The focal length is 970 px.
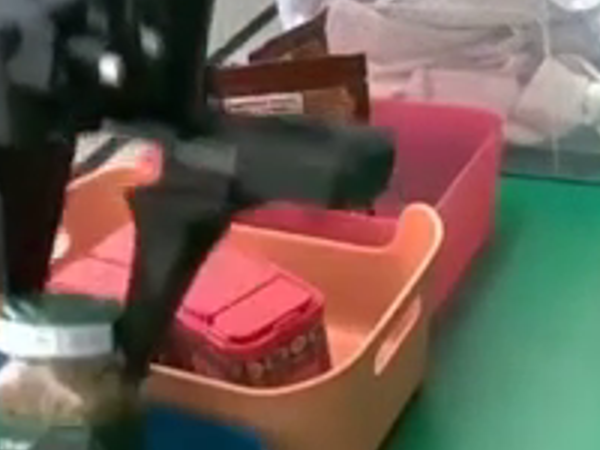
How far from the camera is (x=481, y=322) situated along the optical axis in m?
0.524

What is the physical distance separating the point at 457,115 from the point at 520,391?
0.180m

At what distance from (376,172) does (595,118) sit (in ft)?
1.258

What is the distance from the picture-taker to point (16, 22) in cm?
24.7

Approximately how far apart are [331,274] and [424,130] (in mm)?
133

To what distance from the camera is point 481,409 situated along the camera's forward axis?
0.462 m

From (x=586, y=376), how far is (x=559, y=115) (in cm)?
21.4

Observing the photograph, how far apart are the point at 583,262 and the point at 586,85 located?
4.80 inches

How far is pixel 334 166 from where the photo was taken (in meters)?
0.272

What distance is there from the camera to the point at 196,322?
1.319 ft

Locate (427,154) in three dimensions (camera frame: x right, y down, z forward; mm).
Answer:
(77, -41, 589)

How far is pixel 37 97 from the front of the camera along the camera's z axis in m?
0.255

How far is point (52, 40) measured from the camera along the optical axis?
0.807ft

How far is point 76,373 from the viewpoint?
319 mm

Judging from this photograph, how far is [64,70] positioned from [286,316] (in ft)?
0.571

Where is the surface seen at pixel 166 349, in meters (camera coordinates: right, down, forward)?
(-0.058, 0.055, 0.424)

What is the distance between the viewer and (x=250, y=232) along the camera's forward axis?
20.61 inches

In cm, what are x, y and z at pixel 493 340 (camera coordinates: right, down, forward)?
(10.2, 6.1, 51.0)
